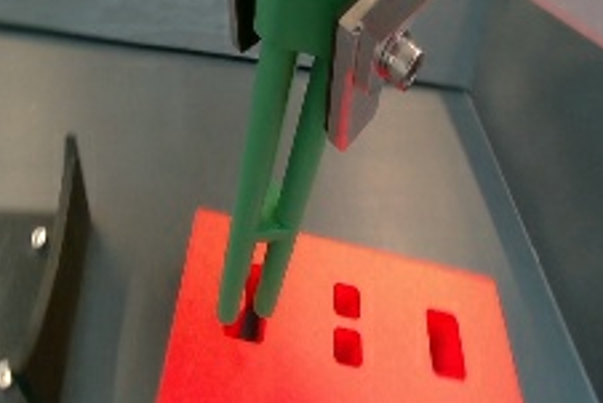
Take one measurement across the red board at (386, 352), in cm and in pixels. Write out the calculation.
Actual size ≈ 22.8 cm
Opposite edges: (169, 352), (508, 352)
Apparent size = 508 - 169 = 339 px
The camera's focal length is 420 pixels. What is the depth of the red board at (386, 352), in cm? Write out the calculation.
Depth = focal length × actual size / apparent size = 420 × 22.8 / 339 = 28.2 cm
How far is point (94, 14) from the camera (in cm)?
43.3
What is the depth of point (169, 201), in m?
0.358
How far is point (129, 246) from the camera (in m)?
0.330
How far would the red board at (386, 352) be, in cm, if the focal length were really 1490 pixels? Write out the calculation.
Depth = focal length × actual size / apparent size = 1490 × 22.8 / 339 = 100.2 cm
